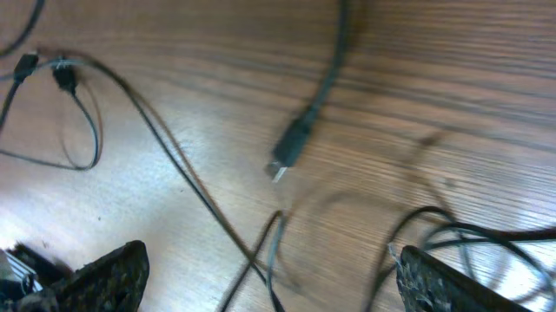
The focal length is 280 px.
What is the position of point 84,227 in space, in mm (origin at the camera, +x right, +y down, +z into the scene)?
(-239, 91, 349)

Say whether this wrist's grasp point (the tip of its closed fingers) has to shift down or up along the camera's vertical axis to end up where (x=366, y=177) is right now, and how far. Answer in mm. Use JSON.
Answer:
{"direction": "up", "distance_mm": 22}

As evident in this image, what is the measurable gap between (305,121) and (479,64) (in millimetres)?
85

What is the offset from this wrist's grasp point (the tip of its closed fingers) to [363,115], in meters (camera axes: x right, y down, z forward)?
(0.046, -0.056, 0.052)

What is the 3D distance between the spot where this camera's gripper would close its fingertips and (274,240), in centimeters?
11.5

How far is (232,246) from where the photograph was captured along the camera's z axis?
9.08 inches

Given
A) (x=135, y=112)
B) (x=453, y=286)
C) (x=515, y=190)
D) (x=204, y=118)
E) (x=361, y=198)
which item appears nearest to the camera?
(x=453, y=286)

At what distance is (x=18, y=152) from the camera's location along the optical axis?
369mm

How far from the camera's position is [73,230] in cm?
36.9

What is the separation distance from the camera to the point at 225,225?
0.743ft

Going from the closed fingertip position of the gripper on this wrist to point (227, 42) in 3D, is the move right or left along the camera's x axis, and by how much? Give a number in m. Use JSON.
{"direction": "left", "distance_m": 0.029}

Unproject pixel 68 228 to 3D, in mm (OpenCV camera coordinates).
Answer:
(-278, 98, 374)

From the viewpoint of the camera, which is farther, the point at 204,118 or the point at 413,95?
the point at 204,118

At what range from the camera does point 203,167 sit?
216 mm

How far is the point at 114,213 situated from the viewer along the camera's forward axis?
30.3 cm

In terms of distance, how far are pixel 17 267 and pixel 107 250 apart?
0.280 metres

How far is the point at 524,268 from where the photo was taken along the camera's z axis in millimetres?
136

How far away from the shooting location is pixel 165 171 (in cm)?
23.8

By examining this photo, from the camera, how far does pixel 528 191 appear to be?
125 mm

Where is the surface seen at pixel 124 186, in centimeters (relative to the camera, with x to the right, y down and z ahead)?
(-14.9, 3.1, 27.6)

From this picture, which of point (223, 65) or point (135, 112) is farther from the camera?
point (135, 112)

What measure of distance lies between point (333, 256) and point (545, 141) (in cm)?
12.6

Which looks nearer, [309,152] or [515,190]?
[515,190]

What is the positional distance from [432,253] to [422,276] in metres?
0.090

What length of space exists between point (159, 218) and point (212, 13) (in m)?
0.190

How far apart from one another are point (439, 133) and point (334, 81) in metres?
0.057

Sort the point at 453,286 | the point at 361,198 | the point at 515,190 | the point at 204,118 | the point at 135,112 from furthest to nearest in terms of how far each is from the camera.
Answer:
the point at 135,112 → the point at 204,118 → the point at 361,198 → the point at 515,190 → the point at 453,286
